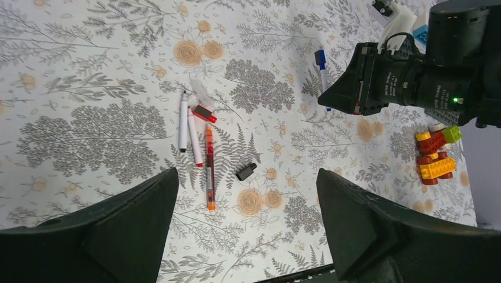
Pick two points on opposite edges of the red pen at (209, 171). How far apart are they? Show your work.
True size ≈ 12.0 cm
Edge pixels: (207, 124), (211, 210)
Size in the image = √((211 - 207)² + (210 - 124)²) = 86 px
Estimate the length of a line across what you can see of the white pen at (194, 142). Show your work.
True size ≈ 8.4 cm
Edge pixels: (188, 107), (199, 166)
Size in the image = √((199 - 188)² + (166 - 107)²) = 60 px
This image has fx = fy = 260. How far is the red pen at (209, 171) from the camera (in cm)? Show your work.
Distance = focal length × true size / size in the image = 260 × 12.0 / 86 = 36.3 cm
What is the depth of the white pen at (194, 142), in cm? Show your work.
Distance = focal length × true size / size in the image = 260 × 8.4 / 60 = 36.4 cm
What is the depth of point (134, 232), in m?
0.09
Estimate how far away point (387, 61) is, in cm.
33.0
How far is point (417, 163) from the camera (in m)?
0.57
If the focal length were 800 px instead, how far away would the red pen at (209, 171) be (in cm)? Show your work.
Distance = focal length × true size / size in the image = 800 × 12.0 / 86 = 111.6 cm
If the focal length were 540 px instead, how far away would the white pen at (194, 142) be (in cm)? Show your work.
Distance = focal length × true size / size in the image = 540 × 8.4 / 60 = 75.6 cm
